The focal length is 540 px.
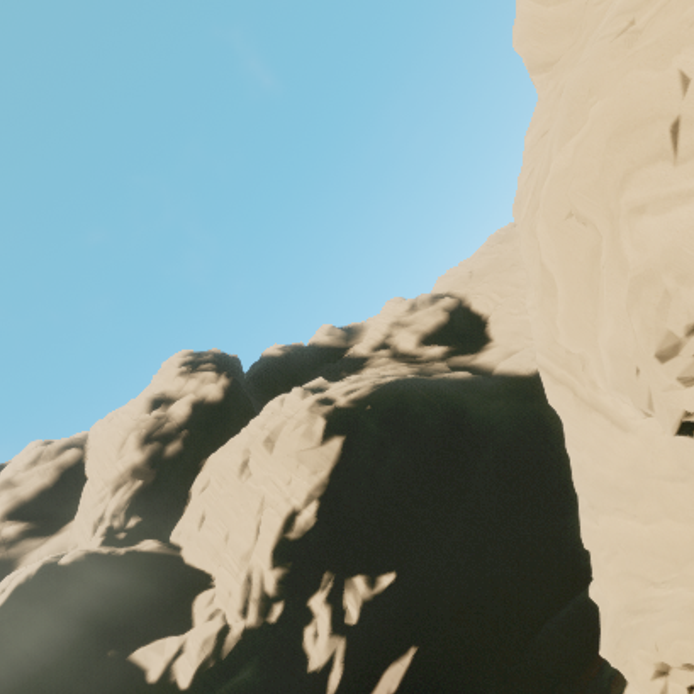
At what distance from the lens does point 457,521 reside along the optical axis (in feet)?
176

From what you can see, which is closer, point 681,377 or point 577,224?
point 681,377

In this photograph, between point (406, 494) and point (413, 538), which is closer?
point (413, 538)

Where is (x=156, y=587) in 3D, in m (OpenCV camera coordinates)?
(-20.52, 26.14, 54.91)

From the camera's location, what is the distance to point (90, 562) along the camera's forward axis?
55.6 metres

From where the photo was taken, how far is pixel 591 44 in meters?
21.0

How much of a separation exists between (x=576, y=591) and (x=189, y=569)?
124ft

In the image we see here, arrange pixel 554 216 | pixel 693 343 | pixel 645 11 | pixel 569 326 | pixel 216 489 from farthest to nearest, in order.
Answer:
pixel 216 489 > pixel 569 326 > pixel 554 216 > pixel 645 11 > pixel 693 343

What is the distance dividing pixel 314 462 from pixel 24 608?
34.9 metres

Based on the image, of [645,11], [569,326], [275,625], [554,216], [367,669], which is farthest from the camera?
[275,625]

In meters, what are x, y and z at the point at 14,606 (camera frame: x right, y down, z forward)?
(-35.25, 27.65, 52.86)

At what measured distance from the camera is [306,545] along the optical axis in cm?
4852

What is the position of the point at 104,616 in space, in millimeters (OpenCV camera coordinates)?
(-26028, 29066, 53974)

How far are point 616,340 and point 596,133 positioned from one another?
6.74 meters

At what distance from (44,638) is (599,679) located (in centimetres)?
5245

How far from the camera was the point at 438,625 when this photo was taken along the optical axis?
45.6 meters

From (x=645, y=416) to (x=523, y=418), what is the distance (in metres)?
44.7

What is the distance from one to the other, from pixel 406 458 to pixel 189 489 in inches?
1066

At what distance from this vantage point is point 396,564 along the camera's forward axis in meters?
46.6

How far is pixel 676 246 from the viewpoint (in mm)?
16297

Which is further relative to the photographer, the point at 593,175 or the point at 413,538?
the point at 413,538

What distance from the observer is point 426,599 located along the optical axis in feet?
150

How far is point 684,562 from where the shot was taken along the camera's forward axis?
21.5 metres
